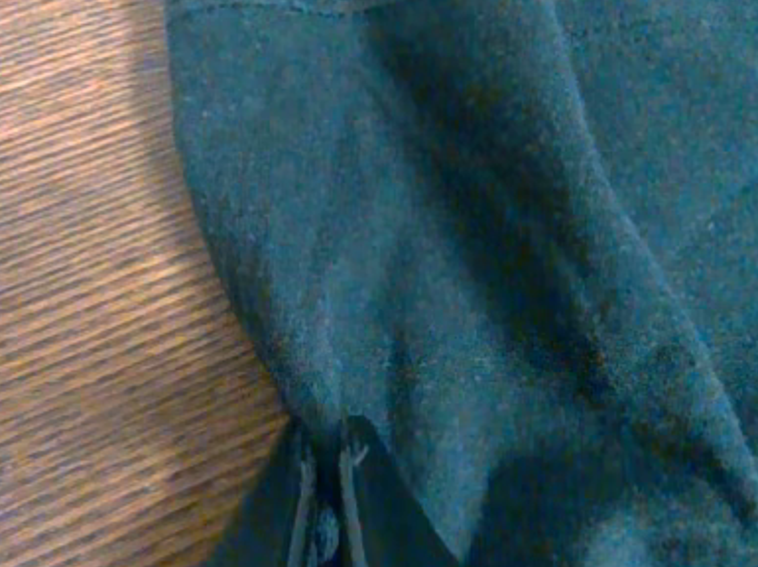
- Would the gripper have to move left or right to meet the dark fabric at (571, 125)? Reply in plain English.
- Aligning the TCP with the dark fabric at (571, 125) requires a shift to the right.
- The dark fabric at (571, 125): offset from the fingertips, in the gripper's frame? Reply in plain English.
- Measured from the fingertips in the gripper's own frame, the dark fabric at (571, 125) lies 0.042 m to the right, 0.039 m up and 0.035 m forward.
